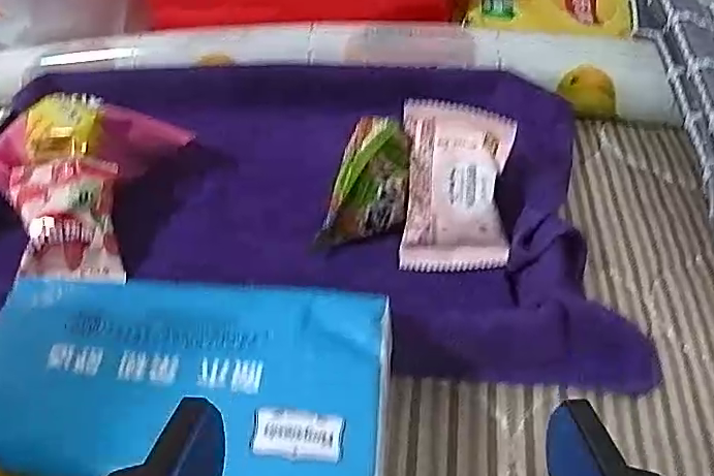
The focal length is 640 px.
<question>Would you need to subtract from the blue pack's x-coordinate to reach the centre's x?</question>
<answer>no</answer>
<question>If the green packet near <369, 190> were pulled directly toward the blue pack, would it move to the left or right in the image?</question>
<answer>left</answer>
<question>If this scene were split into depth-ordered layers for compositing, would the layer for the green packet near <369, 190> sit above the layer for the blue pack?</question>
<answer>no</answer>
